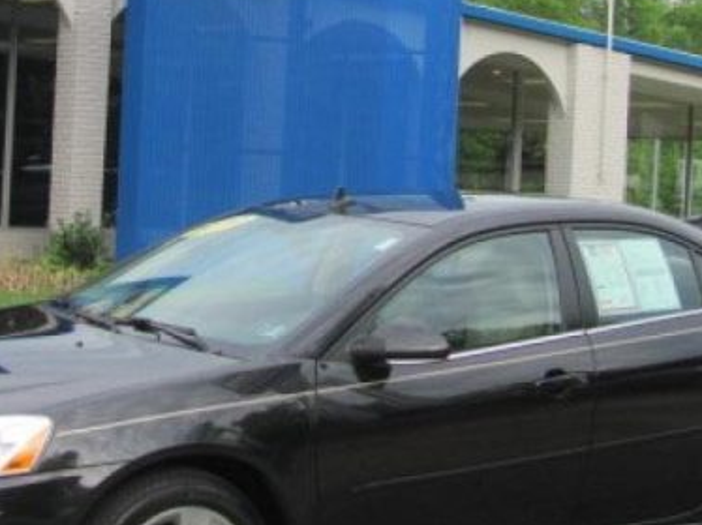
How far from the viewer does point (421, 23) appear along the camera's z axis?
694 inches

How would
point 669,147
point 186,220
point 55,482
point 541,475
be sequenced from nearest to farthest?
point 55,482, point 541,475, point 186,220, point 669,147

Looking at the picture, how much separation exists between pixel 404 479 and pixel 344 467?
25 cm

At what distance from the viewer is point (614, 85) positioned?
2308 centimetres

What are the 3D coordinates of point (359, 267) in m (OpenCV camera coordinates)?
(0.03, 0.02, 5.46)

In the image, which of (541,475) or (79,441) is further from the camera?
(541,475)

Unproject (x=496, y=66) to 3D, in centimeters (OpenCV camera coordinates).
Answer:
(241, -325, 2540)

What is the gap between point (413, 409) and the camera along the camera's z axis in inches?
203

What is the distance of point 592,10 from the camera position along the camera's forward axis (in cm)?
6744

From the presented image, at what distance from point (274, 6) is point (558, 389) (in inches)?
457

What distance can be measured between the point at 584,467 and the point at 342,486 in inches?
41.6

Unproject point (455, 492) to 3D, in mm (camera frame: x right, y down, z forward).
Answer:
(349, 774, 5282)

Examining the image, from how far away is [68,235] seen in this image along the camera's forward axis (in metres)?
17.0

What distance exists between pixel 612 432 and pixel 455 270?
2.71 ft

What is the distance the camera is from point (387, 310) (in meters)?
5.32

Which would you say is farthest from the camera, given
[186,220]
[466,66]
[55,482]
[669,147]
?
[669,147]

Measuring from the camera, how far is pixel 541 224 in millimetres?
5865

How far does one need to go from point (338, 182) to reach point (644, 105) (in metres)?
15.1

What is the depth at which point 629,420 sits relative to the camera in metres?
5.73

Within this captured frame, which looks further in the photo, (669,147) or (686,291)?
(669,147)

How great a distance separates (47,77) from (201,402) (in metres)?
16.3

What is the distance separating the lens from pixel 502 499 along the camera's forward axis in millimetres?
5406

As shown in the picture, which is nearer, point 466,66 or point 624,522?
point 624,522
